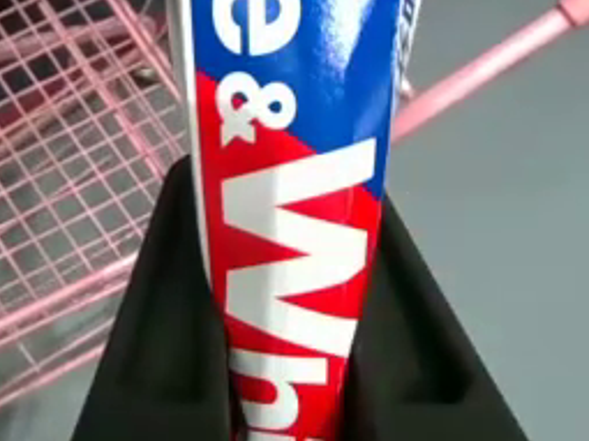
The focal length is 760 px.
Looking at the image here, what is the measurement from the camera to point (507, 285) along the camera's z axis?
4.542 feet

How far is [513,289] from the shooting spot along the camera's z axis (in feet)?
4.549

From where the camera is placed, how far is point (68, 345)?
1068mm

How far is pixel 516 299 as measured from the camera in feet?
4.542

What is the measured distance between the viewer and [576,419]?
54.14 inches

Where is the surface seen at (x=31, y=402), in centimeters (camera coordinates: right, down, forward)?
(-37.6, 26.1, 104.5)

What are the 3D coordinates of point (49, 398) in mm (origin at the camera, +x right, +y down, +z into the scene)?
(-351, 256, 1054)

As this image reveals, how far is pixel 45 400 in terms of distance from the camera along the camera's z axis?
1.051 metres

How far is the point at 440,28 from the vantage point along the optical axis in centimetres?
150.5

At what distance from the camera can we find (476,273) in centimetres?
137.2

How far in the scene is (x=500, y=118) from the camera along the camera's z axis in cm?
145.1
